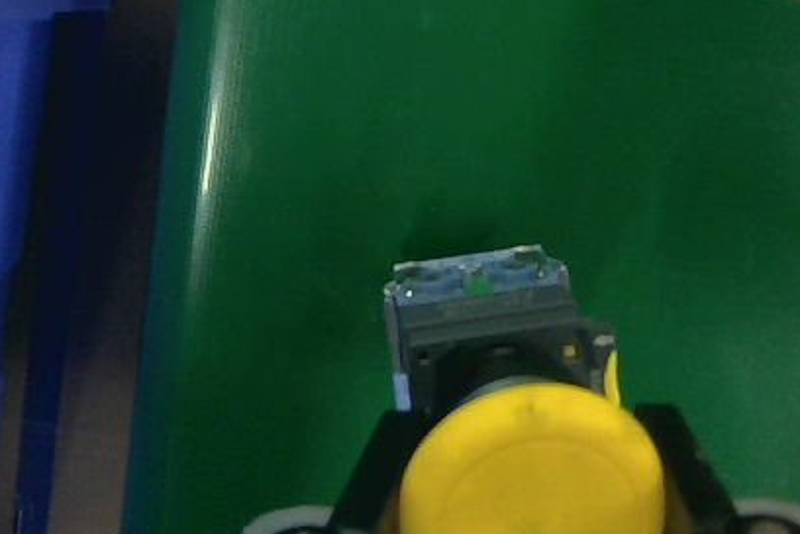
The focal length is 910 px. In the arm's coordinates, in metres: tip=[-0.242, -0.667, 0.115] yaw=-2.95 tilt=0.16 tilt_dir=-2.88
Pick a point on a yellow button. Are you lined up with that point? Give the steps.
Yellow button: at (530, 487)
Spot straight below the gripper: (522, 463)
Offset right in the image ≈ -0.007 m
Offset up in the image ≈ 0.016 m (as if seen from straight overhead; perspective puts the point's pixel below the landing spot)
Image right, in the arm's axes = (cos(yaw), sin(yaw)) = (cos(-2.95), sin(-2.95)) = (-0.982, -0.190)
Image up, in the arm's axes = (-sin(yaw), cos(yaw)) = (0.190, -0.982)
Move = offset right × image right + offset up × image up = -0.007 × (-0.982, -0.190) + 0.016 × (0.190, -0.982) = (0.010, -0.014) m
Goal = tip + move = (-0.242, -0.667) + (0.010, -0.014) = (-0.232, -0.681) m
Length of the move = √(0.010² + (-0.014)²) = 0.017 m
Lined up (within 0.02 m)? 0.017 < 0.02, so yes
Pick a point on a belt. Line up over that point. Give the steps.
Belt: at (644, 173)
Spot straight below the gripper: (522, 463)
Offset right in the image ≈ 0.039 m
Offset up in the image ≈ 0.044 m
Image right, in the arm's axes = (cos(yaw), sin(yaw)) = (cos(-2.95), sin(-2.95)) = (-0.982, -0.190)
Image up, in the arm's axes = (-sin(yaw), cos(yaw)) = (0.190, -0.982)
Move = offset right × image right + offset up × image up = 0.039 × (-0.982, -0.190) + 0.044 × (0.190, -0.982) = (-0.030, -0.051) m
Goal = tip + move = (-0.242, -0.667) + (-0.030, -0.051) = (-0.272, -0.718) m
Length of the move = √((-0.030)² + (-0.051)²) = 0.059 m
Lined up before the move (within 0.02 m)? 0.059 ≥ 0.02, so no
